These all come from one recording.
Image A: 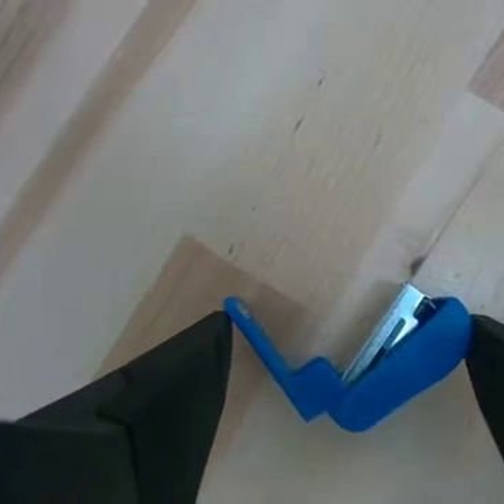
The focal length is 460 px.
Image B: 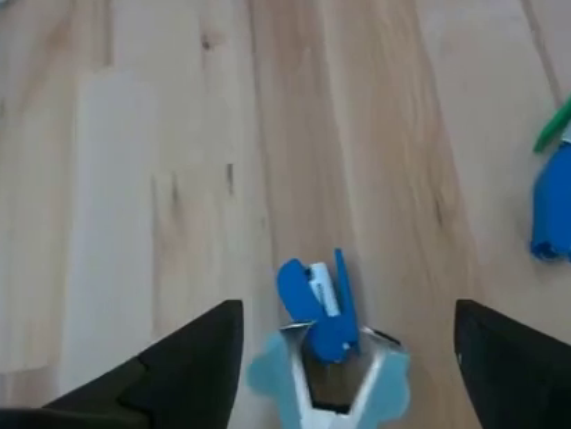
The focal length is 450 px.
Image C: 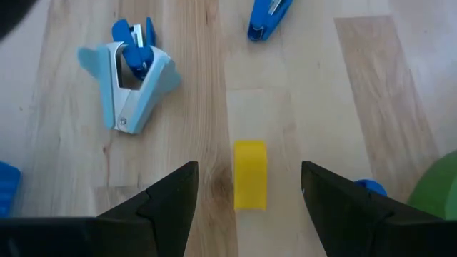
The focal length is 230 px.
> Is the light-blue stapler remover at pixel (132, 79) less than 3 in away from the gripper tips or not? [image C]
No
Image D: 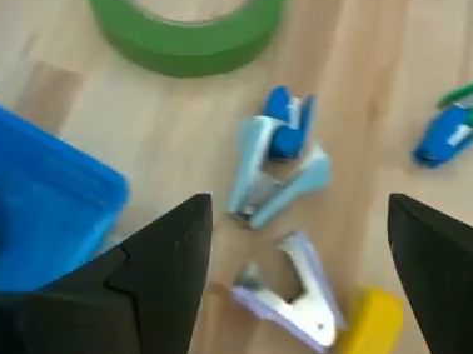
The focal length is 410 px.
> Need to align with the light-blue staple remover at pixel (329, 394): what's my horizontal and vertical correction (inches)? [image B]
left by 0.1 / down by 2.0
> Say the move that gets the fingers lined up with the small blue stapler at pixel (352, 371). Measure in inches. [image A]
right by 0.0 / down by 0.4
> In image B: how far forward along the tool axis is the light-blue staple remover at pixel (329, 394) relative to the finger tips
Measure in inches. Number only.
1.3
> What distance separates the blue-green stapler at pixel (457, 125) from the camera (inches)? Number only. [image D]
9.2
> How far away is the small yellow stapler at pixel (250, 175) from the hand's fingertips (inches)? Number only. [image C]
0.5
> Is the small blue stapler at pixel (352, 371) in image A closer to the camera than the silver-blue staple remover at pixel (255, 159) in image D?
Yes
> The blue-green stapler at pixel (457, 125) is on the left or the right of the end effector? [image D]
right
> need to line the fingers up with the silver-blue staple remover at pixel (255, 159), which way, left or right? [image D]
left
